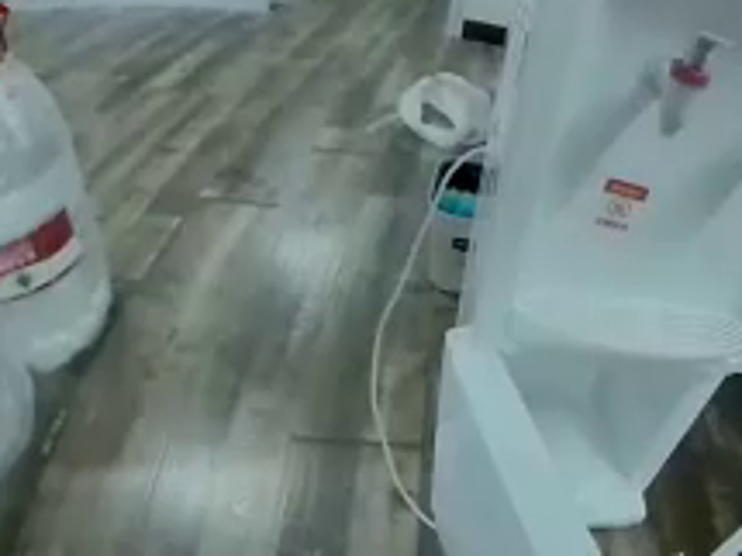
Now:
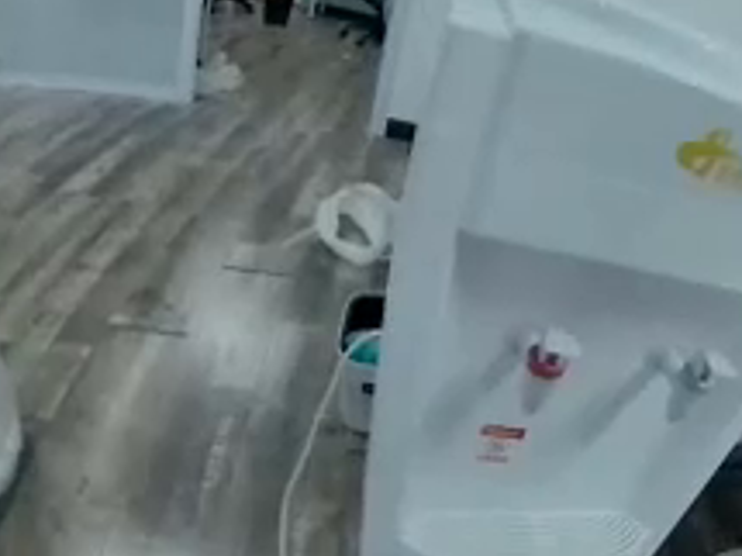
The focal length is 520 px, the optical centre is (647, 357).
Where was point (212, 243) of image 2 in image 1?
[298, 128]
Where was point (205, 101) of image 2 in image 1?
[281, 9]
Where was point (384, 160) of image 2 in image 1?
[463, 57]
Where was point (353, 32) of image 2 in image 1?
out of view
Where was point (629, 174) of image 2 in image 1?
out of view
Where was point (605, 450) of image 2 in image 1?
[723, 229]
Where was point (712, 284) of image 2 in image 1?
out of view
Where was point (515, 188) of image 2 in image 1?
out of view
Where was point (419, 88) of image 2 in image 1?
out of view
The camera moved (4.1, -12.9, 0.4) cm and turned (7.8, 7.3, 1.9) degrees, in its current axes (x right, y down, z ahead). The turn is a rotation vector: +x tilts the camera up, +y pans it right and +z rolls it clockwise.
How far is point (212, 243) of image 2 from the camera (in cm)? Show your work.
Match in image 1: (298, 128)
Lens distortion: too large to triangulate
Estimated depth ~ 117.7 cm
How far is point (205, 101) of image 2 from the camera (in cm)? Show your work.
Match in image 1: (281, 9)
Lens distortion: too large to triangulate
Estimated depth ~ 179.2 cm
